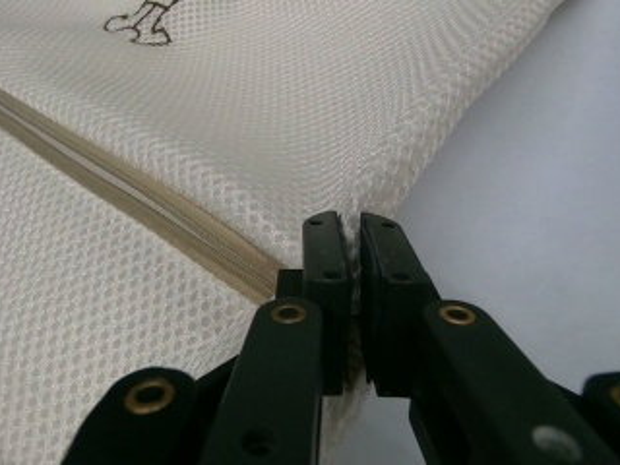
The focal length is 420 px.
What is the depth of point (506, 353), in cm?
6.1
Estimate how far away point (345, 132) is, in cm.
16.7
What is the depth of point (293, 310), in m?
0.073
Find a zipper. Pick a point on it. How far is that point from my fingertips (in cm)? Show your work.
Where the fingertips would meet: pixel (344, 256), depth ≈ 11.2 cm
Zipper: pixel (210, 243), depth ≈ 12.0 cm
Forward = object depth - fingertip depth = 12.0 - 11.2 = 0.8 cm
Right of the fingertips ≈ -3.8 cm
Down from the fingertips ≈ -0.3 cm
Total distance = √(forward² + right² + down²) = √(0.8² + (-3.8)² + (-0.3)²) = 3.9 cm
